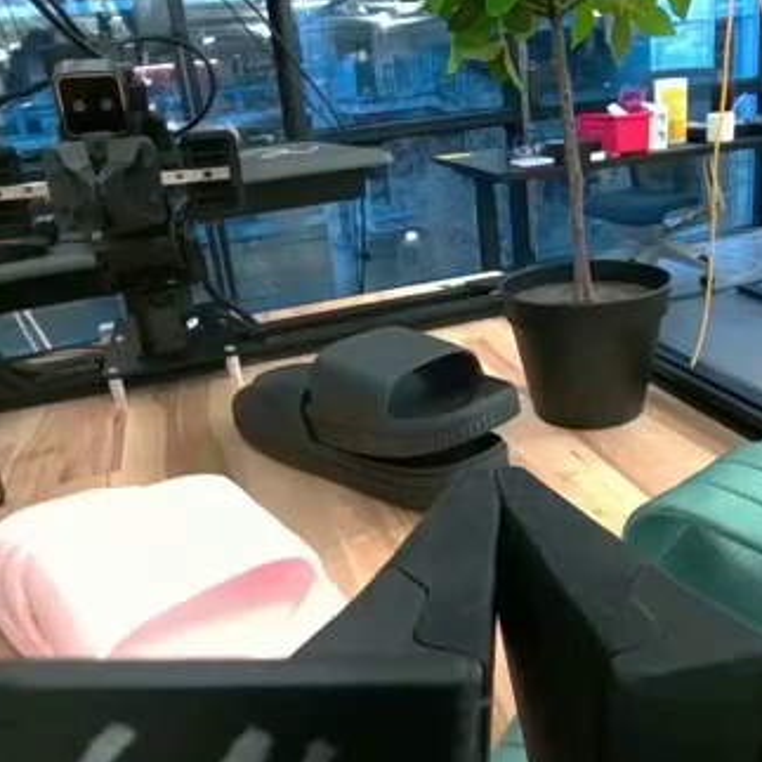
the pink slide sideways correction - left 11.1 centimeters
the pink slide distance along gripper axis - 14.3 centimeters
